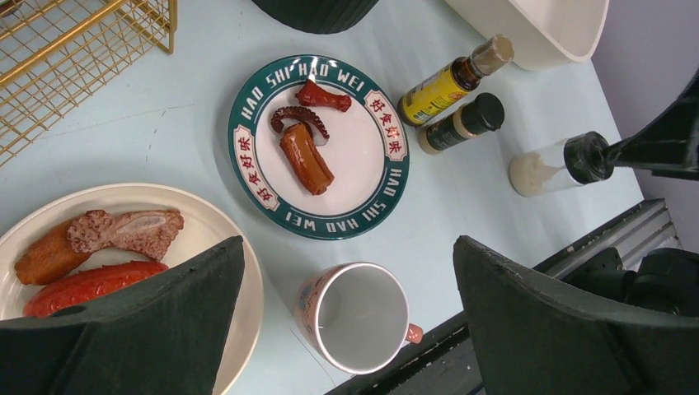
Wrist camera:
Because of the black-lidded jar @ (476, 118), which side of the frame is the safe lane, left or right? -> Left.
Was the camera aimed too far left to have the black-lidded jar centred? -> Yes.
